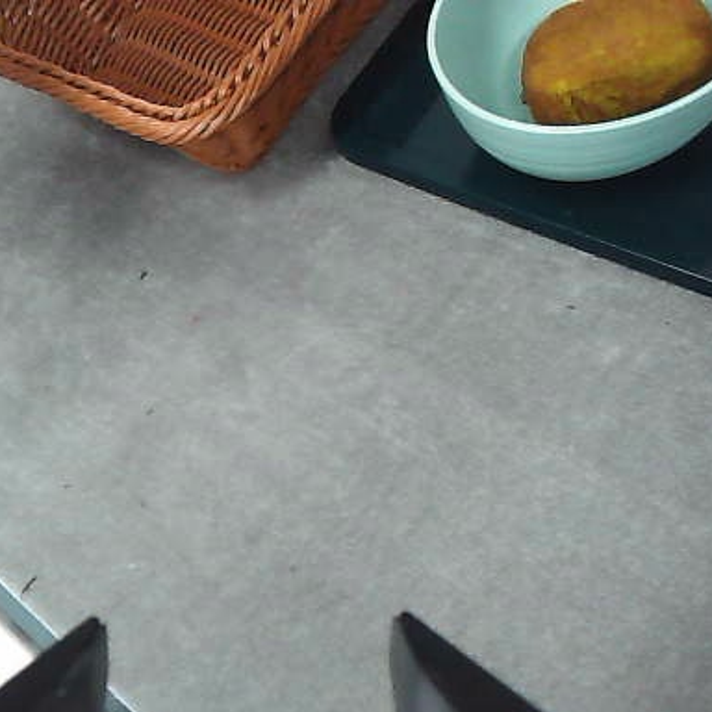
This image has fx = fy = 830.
Which vertical line of a 3x3 composition grid lies farther from the bowl near (x=475, y=36): left or right?
Answer: left
Swinging the camera left or right would put the bowl near (x=475, y=36) closer to the centre of view. Which is it?
Answer: right
If this photo were rotated 180 degrees, would the brownish-orange oval fruit near (x=603, y=60) end up right of centre?
Answer: no
